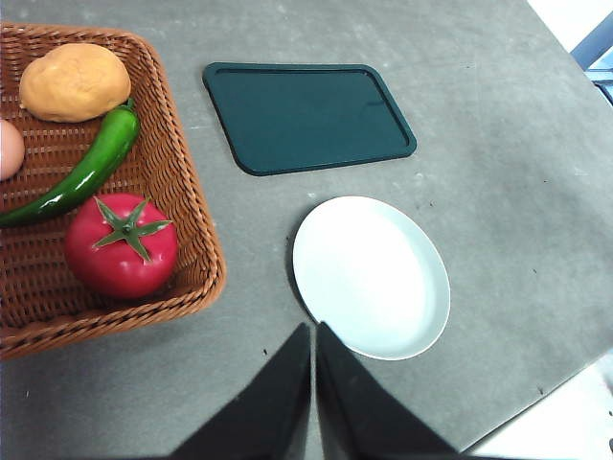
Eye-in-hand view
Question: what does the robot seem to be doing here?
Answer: It looks like a pick-and-place setup, probably moving food items between the basket and the plate or tray.

Question: Distance, the spot at pixel 471,261 to the spot at pixel 548,289 in cm?
Answer: About 12.2 cm

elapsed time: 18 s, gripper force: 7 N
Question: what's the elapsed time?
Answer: 18 s

Question: i need the depth for the long green pepper seen at 86,172
Answer in cm.
Answer: About 37.3 cm

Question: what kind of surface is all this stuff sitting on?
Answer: It's all on a plain grey tabletop.

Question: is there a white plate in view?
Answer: Yes, there is.

Question: If you stretched a string from the spot seen at 75,82 straight to the long green pepper seen at 86,172, how long would it be in cm?
Answer: About 7.9 cm

